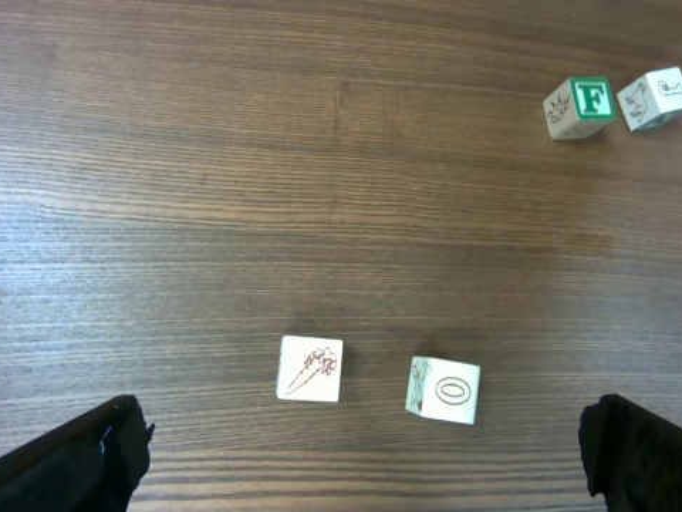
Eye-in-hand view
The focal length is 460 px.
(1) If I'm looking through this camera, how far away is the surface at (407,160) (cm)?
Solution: 28.7 cm.
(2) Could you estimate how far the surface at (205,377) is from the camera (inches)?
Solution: 9.6 in.
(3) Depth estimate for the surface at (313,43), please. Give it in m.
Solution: 0.293 m.
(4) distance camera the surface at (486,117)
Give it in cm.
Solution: 30.2 cm.
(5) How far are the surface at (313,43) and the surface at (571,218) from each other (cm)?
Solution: 20.3 cm.
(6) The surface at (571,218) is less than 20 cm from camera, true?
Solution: No.
